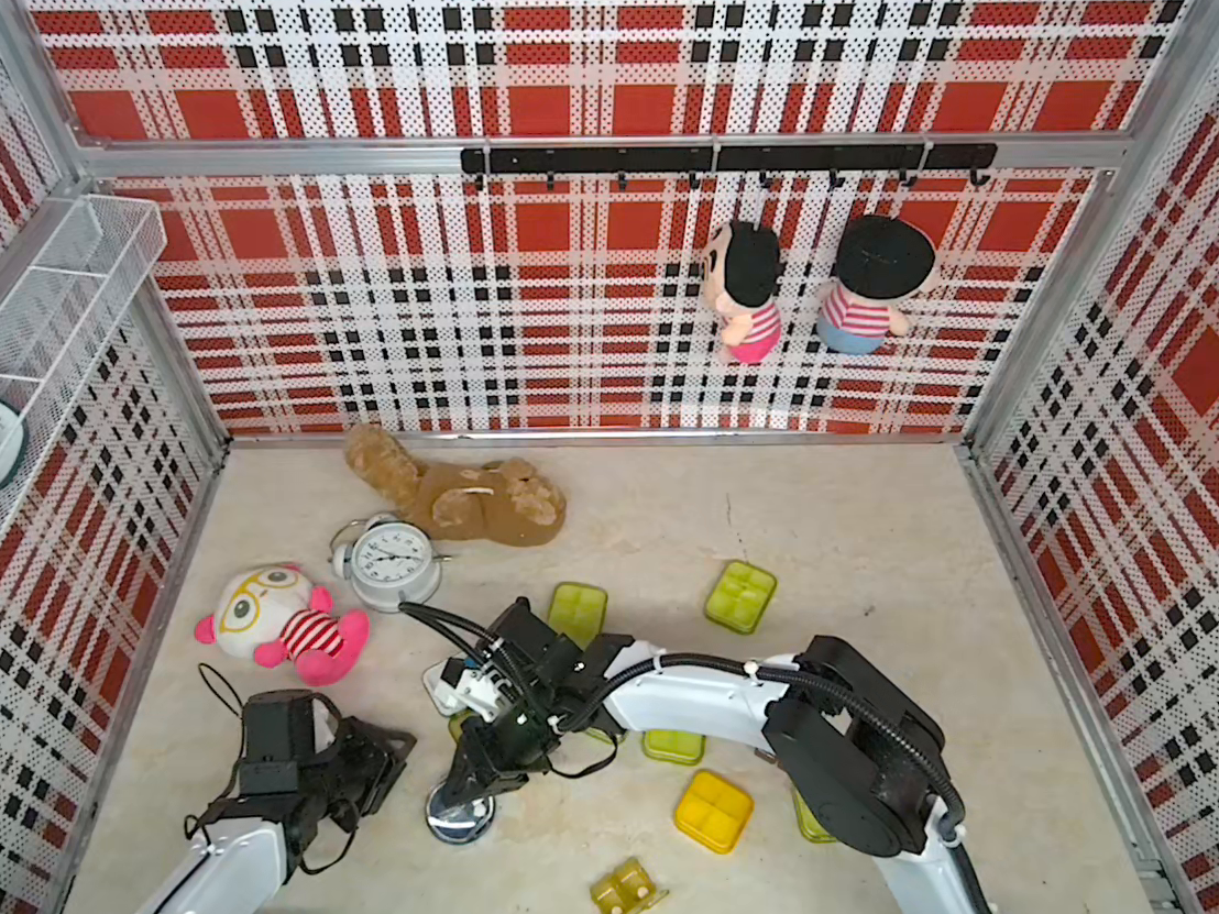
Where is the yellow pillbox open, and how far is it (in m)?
(713, 813), 0.865 m
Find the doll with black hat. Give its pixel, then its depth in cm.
(881, 261), 94.6 cm
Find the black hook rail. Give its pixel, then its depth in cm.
(975, 156), 90.2 cm
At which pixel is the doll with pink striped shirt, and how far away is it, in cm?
(743, 278), 97.3 cm
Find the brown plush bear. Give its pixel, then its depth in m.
(504, 502), 1.035 m
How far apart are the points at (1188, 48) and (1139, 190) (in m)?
0.150
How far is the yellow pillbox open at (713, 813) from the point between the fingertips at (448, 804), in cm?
28.3
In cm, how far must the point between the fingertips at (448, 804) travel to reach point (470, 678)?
13.3
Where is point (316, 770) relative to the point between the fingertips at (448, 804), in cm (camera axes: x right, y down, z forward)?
-11.1, -6.2, -8.4
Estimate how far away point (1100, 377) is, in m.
1.002
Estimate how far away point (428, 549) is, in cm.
105.6
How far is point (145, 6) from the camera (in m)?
0.809
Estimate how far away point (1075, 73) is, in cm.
87.1
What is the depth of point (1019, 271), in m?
1.058
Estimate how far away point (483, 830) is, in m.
0.851
